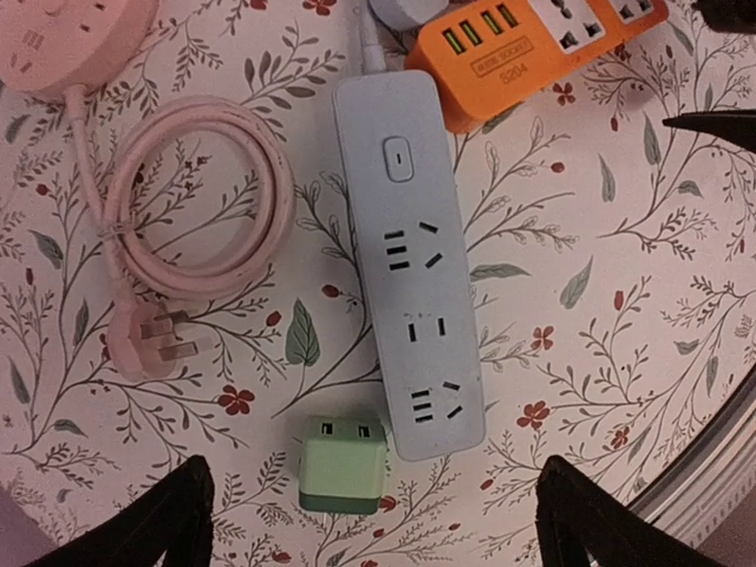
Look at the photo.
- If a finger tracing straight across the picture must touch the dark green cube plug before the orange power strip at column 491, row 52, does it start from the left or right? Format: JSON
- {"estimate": "left"}
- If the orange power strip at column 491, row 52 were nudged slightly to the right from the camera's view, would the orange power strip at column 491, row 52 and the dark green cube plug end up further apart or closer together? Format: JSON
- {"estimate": "further apart"}
